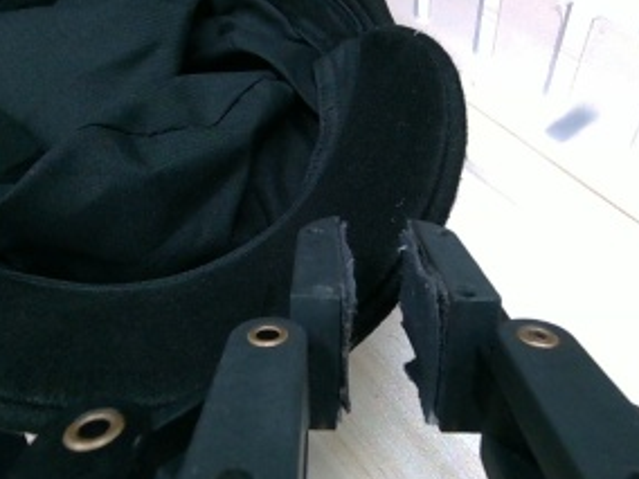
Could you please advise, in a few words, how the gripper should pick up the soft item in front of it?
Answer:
Gently pinch its outer edge.
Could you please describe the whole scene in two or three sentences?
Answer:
A black fabric hat lies upside down on a pale surface, with its lining and curved brim showing. The two dark jaws of a gripper, with worn pads and brass-coloured fittings, are open in front of it. A whitish, ribbed object is partly visible in the bright upper right corner.
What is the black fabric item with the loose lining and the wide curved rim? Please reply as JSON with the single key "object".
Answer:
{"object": "hat"}
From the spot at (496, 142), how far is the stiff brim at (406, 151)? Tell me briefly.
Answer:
The 3D distance between the spot at (496, 142) and the stiff brim at (406, 151) comes to 0.076 meters.
